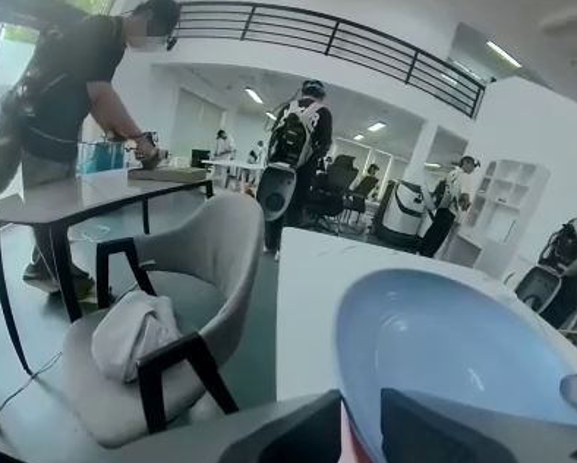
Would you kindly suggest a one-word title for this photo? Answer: Workspace
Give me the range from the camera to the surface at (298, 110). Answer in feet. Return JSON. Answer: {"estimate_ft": 5.6}
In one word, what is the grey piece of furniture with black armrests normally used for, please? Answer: Sitting
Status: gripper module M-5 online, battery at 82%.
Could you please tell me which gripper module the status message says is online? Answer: The status message says that module M-5 is online.
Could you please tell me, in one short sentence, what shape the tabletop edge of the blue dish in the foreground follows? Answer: The blue dish has a rounded, oval-looking rim.
